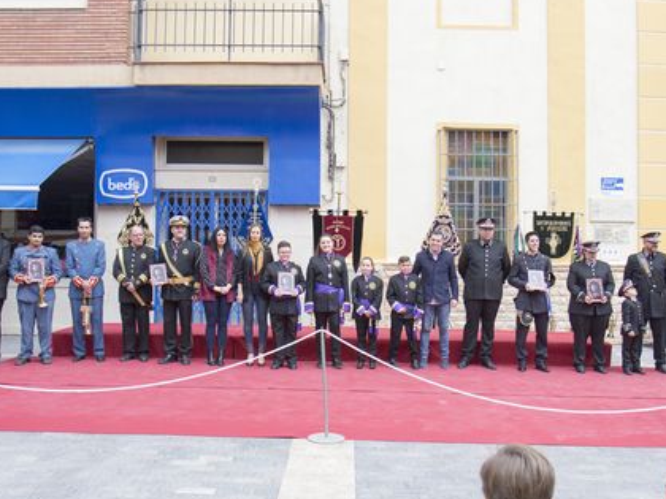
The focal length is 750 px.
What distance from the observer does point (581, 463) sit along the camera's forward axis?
5.77m

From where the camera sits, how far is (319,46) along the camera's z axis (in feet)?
43.0

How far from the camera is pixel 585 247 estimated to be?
10474 mm

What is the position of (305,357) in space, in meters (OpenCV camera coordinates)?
(-0.40, 1.57, 10.96)

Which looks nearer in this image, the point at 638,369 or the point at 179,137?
the point at 638,369

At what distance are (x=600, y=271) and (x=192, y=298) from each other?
5.67m

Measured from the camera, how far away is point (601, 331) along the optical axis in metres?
10.3

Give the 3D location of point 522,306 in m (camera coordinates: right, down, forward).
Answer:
(2.61, 0.79, 10.25)

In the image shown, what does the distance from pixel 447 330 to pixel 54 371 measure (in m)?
5.22

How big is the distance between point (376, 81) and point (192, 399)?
7.82m

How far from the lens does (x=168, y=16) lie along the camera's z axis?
13.9 meters

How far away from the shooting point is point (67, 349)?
11.2 m

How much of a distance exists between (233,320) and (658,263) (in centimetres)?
711

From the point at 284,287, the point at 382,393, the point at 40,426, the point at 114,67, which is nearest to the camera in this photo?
the point at 40,426

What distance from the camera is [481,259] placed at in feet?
34.2

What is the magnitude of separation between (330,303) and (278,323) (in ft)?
2.54

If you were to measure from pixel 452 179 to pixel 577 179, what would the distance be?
231cm

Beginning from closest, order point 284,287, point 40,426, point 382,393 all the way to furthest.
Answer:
1. point 40,426
2. point 382,393
3. point 284,287

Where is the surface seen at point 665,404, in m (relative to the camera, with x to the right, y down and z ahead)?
(3.62, 1.70, 8.03)

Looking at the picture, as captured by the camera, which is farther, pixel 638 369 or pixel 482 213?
pixel 482 213

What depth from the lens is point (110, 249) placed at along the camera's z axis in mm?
13499

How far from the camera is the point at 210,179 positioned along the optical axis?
13722 mm

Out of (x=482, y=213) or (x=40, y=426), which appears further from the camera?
(x=482, y=213)
